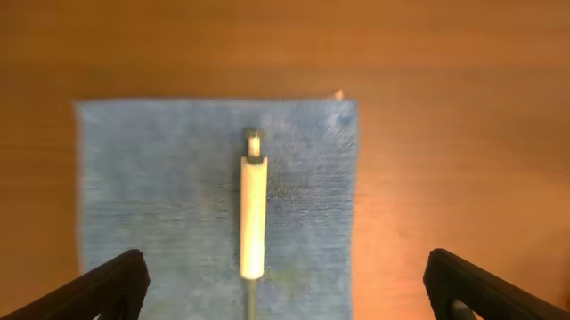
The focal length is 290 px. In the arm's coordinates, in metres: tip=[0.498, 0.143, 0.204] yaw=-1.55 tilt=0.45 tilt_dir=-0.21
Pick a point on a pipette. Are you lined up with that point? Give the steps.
Pipette: pixel (253, 213)
Where the gripper would land: (271, 189)
Error right in the picture ≈ -0.019 m
Error up in the picture ≈ -0.025 m
Picture right, in the arm's axes = (cos(yaw), sin(yaw)) = (cos(-1.55), sin(-1.55)) = (0.021, -1.000)
Picture up, in the arm's axes = (-sin(yaw), cos(yaw)) = (1.000, 0.021)
Move = error right · picture right + error up · picture up = -0.019 · (0.021, -1.000) + (-0.025) · (1.000, 0.021) = (-0.025, 0.018) m
New position = tip + move = (0.498, 0.143) + (-0.025, 0.018) = (0.473, 0.161) m
Length of the move = √((-0.025)² + 0.018²) = 0.031 m
Lined up (within 0.02 m)? 0.031 ≥ 0.02, so no
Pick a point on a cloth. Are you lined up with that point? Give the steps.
Cloth: pixel (142, 196)
Where the gripper would land: (271, 189)
Error right in the picture ≈ -0.133 m
Error up in the picture ≈ -0.008 m
Picture right, in the arm's axes = (cos(yaw), sin(yaw)) = (cos(-1.55), sin(-1.55)) = (0.021, -1.000)
Picture up, in the arm's axes = (-sin(yaw), cos(yaw)) = (1.000, 0.021)
Move = error right · picture right + error up · picture up = -0.133 · (0.021, -1.000) + (-0.008) · (1.000, 0.021) = (-0.011, 0.133) m
New position = tip + move = (0.498, 0.143) + (-0.011, 0.133) = (0.487, 0.276) m
Length of the move = √((-0.011)² + 0.133²) = 0.133 m
Lined up (within 0.02 m)? 0.133 ≥ 0.02, so no
